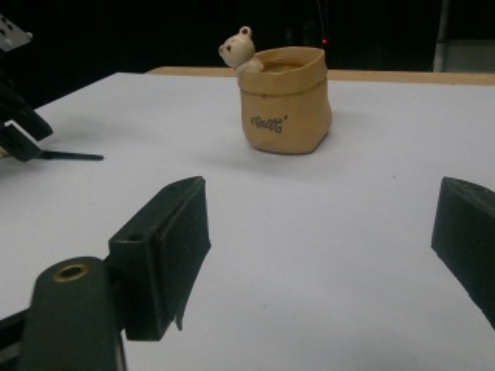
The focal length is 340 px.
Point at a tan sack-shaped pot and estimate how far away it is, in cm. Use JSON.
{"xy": [283, 95], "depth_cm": 26.9}
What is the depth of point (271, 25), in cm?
155.9
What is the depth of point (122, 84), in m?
0.58
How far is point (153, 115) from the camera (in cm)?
44.2
